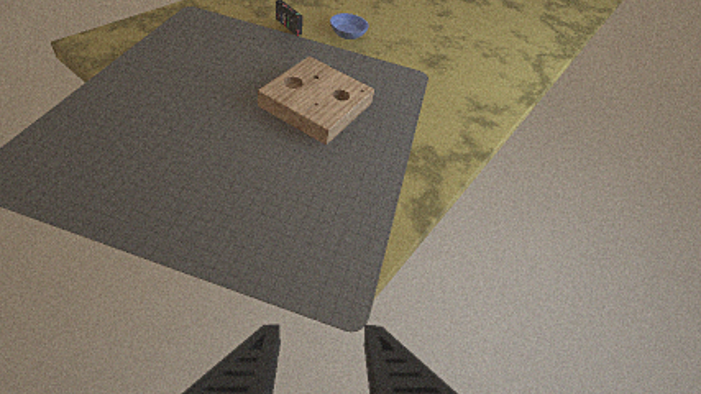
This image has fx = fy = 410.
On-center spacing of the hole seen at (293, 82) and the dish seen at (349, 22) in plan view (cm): 20
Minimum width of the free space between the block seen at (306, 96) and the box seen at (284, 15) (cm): 9
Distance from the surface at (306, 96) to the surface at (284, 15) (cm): 21
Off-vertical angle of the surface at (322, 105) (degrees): 89
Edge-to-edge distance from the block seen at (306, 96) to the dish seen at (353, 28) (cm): 10
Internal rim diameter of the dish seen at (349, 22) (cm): 6
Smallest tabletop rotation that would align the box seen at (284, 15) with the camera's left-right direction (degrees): 49
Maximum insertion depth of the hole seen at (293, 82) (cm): 1
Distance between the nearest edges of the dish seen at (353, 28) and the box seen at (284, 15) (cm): 5
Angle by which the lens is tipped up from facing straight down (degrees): 40
